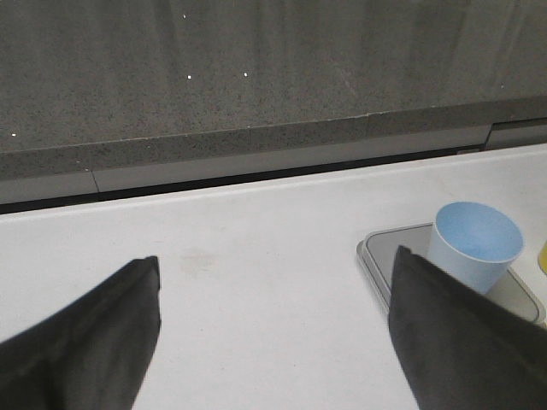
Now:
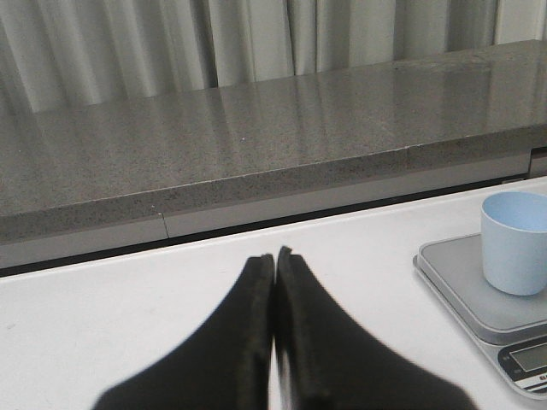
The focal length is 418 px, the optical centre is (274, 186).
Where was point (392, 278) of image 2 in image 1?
[334, 262]
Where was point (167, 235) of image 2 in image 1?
[98, 189]
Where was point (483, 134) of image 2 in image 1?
[449, 105]
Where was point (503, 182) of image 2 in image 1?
[459, 152]
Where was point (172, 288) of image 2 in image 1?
[100, 258]
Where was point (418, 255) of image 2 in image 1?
[363, 244]
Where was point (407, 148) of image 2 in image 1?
[368, 115]
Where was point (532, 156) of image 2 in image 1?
[492, 128]
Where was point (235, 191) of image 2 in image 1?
[176, 150]
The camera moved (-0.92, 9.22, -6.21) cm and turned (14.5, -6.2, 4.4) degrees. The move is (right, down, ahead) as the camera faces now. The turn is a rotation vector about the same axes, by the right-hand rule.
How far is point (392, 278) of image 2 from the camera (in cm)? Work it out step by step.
Same point in image 1: (334, 262)
Lens distortion: small
Corrected for the turn = (334, 262) rotated by (-14.5, 6.2, -4.4) degrees = (399, 375)
Shift in y = 375 - 278 = 97 px
Pixels from centre = 375 - 186 = 189 px
Depth = (focal length · move down - pixels from centre · move ahead) / shift = (418 · 9.22 - 189 · (-6.21)) / 97 = (3853.96 - (-1173.69)) / 97 = 5027.65 / 97 = 51.8 cm
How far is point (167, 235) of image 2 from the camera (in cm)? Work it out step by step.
Same point in image 1: (98, 189)
Lens distortion: small
Corrected for the turn = (98, 189) rotated by (-14.5, 6.2, -4.4) degrees = (149, 307)
Shift in y = 307 - 235 = 72 px
Pixels from centre = 307 - 186 = 121 px
Depth = (focal length · move down - pixels from centre · move ahead) / shift = (418 · 9.22 - 121 · (-6.21)) / 72 = (3853.96 - (-751.41)) / 72 = 4605.37 / 72 = 64.0 cm
